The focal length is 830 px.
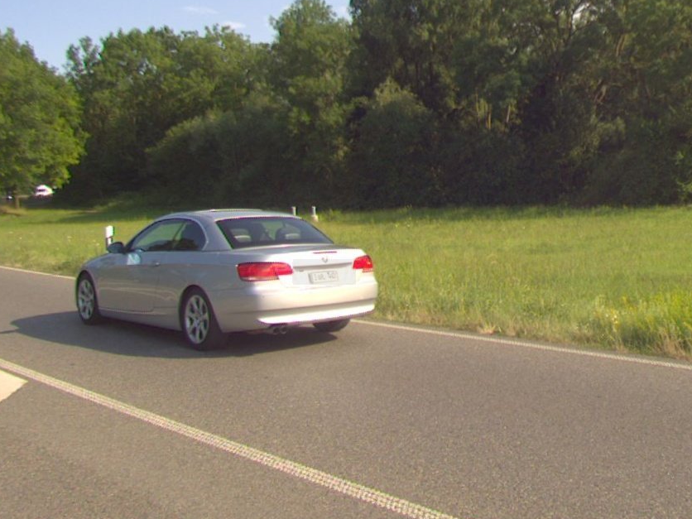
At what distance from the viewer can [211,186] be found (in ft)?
242

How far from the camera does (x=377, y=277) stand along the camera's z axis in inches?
279

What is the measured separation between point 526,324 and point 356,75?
52110 mm

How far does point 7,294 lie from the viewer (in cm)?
1532

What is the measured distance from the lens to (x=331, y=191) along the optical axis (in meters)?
61.3

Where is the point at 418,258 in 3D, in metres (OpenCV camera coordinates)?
(0.65, 0.00, 7.25)

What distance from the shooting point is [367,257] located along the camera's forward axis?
7.08 metres

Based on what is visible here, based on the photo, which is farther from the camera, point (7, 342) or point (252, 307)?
point (7, 342)

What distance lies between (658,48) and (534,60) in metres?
9.81

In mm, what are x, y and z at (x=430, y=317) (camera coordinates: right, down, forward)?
(771, 502, 7393)

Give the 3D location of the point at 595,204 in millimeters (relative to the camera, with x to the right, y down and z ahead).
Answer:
(14194, -2938, 45393)

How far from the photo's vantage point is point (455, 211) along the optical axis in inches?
2006

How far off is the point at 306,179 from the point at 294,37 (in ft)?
35.3

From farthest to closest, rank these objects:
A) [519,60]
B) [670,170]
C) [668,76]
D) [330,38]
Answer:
[330,38], [519,60], [670,170], [668,76]

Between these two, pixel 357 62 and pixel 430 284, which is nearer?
pixel 430 284

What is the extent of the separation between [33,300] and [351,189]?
4599 cm

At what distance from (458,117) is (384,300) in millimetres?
57342

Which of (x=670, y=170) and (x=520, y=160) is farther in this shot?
(x=520, y=160)

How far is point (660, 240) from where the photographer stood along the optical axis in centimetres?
2521

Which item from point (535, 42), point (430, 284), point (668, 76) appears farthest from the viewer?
point (535, 42)

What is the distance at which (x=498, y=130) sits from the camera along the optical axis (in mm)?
61770

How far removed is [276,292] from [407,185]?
48286 mm

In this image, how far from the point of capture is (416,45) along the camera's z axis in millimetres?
57990
